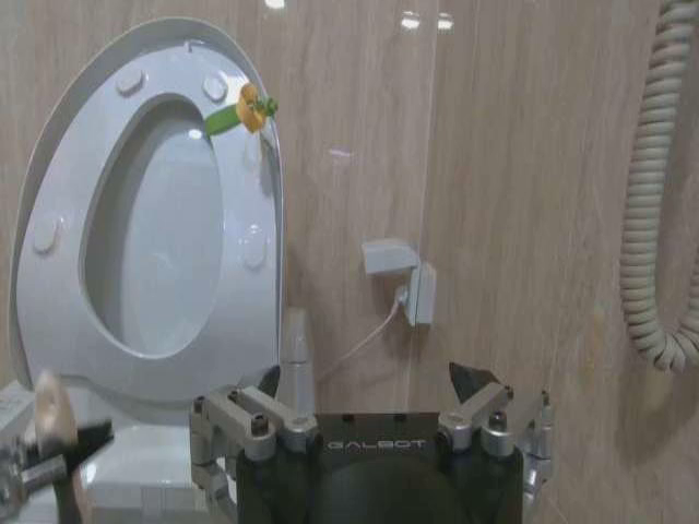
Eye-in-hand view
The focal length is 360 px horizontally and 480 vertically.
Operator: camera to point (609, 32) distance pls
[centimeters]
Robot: about 31.5 cm
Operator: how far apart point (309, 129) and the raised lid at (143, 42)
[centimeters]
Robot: about 42.0 cm
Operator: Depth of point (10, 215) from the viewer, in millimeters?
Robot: about 808 mm
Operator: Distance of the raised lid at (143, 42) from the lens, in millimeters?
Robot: about 599 mm
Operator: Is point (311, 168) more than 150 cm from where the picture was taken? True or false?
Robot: false
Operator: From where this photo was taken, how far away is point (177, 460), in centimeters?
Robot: about 55.4 cm
